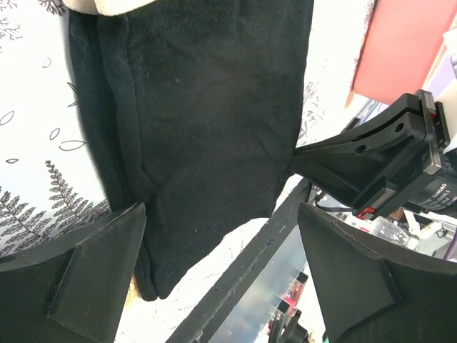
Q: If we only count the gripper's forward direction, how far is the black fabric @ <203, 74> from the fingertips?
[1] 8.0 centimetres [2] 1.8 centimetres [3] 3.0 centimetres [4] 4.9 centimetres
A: 4
